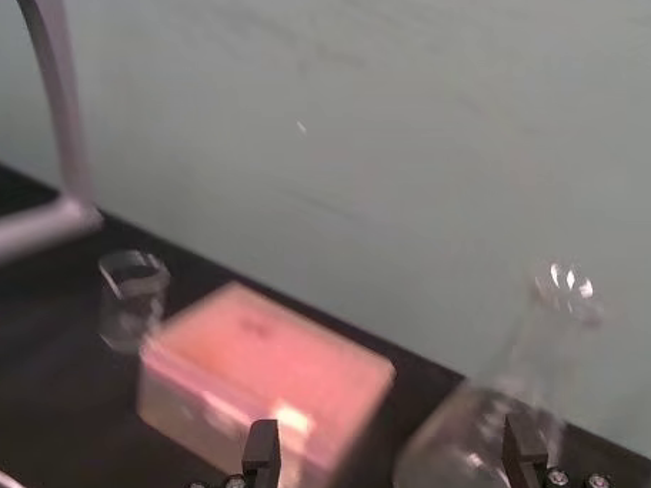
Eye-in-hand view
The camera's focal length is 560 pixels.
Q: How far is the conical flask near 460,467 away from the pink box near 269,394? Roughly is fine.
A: Roughly 105 millimetres
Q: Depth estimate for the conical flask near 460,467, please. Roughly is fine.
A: Roughly 285 millimetres
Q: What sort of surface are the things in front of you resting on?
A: They are resting on a dark, nearly black tabletop.
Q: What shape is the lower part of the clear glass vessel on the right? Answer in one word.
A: Conical
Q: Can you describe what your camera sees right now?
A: I see a box with a pinkish-red lid between a small clear beaker on the left and a clear flask on the right. A pale curved object stands at the far left, and a plain greyish-green wall is behind everything. The picture is a bit blurry, and the dark tips of my gripper show at the bottom.
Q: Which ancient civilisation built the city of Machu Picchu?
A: Machu Picchu was built by the Inca.
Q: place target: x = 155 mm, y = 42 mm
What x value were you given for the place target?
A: The x value for the place target is 155 mm.
